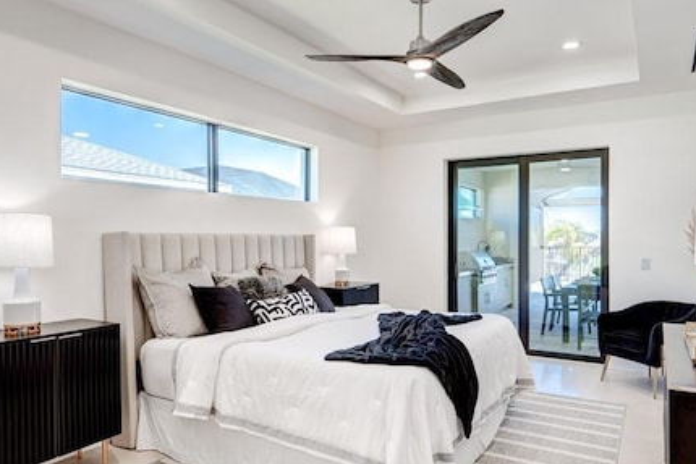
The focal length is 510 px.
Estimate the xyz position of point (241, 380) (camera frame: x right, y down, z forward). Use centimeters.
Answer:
(-58, 82, 278)

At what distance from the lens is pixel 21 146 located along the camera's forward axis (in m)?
3.11

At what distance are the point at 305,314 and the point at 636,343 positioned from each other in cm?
294

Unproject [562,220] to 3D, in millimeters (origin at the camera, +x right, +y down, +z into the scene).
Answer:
(2398, -119, 5714)

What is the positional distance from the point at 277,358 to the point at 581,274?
13.5 ft

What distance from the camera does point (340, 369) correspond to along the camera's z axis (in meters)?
2.50

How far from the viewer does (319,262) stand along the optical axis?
5.57m

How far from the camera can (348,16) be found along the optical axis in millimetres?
3939

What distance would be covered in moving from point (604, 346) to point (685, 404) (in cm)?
310

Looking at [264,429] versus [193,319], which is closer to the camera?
[264,429]

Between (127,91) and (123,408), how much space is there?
2.18m

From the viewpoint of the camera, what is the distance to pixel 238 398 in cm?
277

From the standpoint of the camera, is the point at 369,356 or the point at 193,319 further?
the point at 193,319

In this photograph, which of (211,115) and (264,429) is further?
(211,115)

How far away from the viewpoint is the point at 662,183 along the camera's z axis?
16.7ft

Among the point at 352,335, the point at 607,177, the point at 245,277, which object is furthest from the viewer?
the point at 607,177

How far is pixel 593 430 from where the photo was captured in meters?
3.50

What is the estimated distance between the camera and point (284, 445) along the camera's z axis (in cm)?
259

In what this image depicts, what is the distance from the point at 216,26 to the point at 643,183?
4302mm

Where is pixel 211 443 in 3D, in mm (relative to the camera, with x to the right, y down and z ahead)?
(-792, 1233, 2938)

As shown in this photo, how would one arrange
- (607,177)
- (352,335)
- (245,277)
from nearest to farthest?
(352,335), (245,277), (607,177)

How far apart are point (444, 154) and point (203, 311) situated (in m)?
3.88

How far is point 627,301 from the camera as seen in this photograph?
17.1 ft
